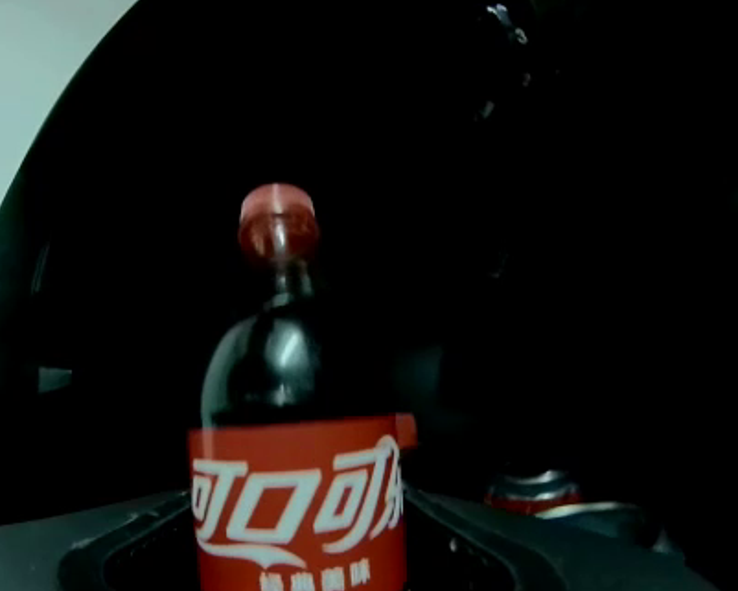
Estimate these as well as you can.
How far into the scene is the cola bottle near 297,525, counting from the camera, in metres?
around 0.043 metres

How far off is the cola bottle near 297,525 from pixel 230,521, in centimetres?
around 1.5 centimetres

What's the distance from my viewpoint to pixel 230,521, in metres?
around 0.041 metres

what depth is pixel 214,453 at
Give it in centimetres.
around 4.7 centimetres

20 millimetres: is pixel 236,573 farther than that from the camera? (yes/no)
yes

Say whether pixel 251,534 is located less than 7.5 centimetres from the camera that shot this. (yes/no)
yes

